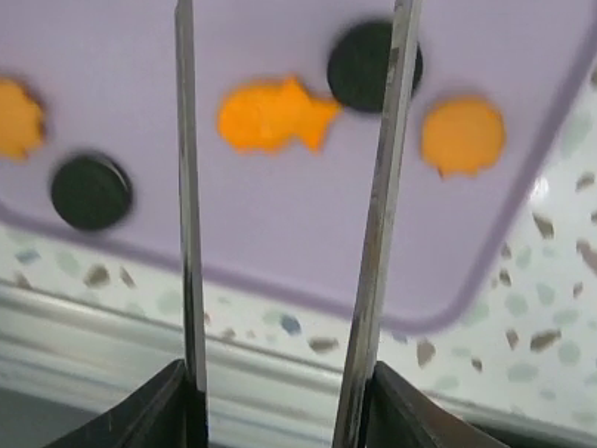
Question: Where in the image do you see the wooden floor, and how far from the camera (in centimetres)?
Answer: I'd need a view that shows the wooden floor, and this one doesn't.

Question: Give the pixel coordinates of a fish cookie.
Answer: (x=277, y=116)

